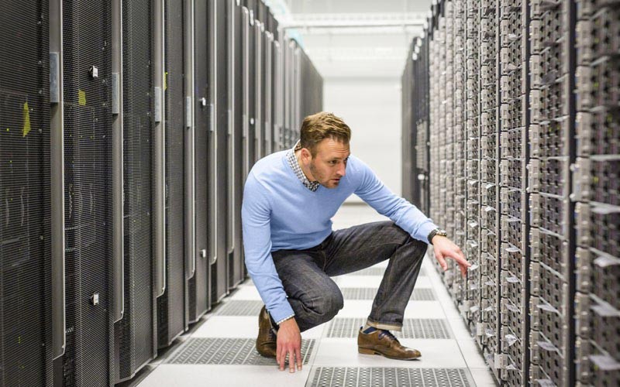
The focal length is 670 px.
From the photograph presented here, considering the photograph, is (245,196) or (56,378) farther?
(245,196)

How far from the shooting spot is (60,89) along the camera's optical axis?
2141mm

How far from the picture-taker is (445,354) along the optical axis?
327 cm

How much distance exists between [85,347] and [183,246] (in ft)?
4.39

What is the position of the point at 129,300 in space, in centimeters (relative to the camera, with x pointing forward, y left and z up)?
(294, 79, -47)

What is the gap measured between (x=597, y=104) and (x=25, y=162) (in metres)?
1.56

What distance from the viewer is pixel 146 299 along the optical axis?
315 cm

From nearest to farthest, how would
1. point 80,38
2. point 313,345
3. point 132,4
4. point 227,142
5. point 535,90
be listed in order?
point 535,90 < point 80,38 < point 132,4 < point 313,345 < point 227,142

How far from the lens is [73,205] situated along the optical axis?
2.35m

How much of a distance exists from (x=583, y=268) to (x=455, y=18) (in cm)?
276

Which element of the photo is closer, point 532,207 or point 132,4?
point 532,207

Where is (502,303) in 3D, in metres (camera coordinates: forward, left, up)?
(2.63, -0.76, -0.43)

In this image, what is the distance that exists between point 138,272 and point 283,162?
32.8 inches

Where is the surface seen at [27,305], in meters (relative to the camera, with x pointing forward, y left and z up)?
(2.02, 0.85, -0.34)

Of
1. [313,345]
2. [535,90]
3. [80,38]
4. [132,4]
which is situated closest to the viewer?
[535,90]

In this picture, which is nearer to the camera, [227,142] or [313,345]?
[313,345]

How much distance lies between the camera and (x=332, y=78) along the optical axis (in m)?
16.1

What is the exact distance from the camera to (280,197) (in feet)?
10.0

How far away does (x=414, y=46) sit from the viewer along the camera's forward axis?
8367 millimetres

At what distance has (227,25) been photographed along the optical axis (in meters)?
4.75

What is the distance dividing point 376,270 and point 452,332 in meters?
2.35

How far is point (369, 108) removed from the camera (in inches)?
629

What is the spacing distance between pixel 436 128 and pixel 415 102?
303 centimetres
